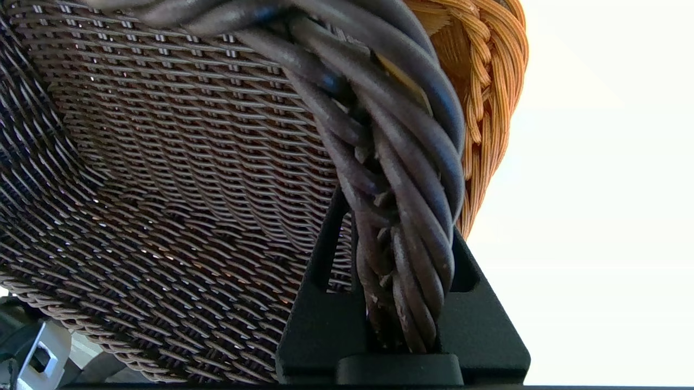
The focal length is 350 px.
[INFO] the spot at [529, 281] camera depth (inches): 12
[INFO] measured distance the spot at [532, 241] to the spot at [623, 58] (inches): 6
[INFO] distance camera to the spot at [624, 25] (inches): 8
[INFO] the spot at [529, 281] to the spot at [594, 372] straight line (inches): 5
